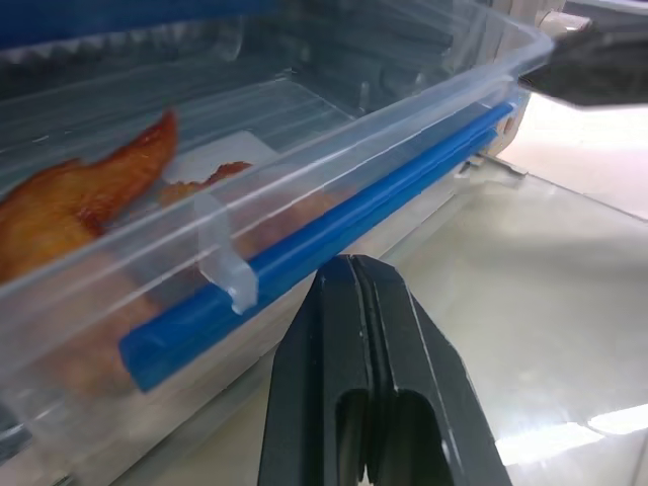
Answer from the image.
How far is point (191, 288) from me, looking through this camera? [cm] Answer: 7.8cm
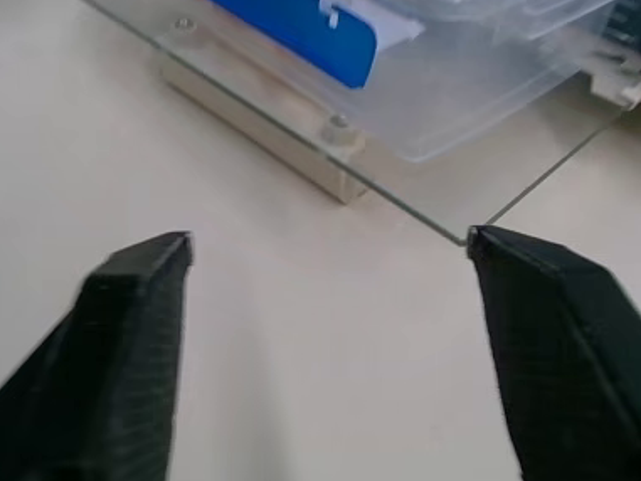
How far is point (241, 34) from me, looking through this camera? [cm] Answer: 29.5cm
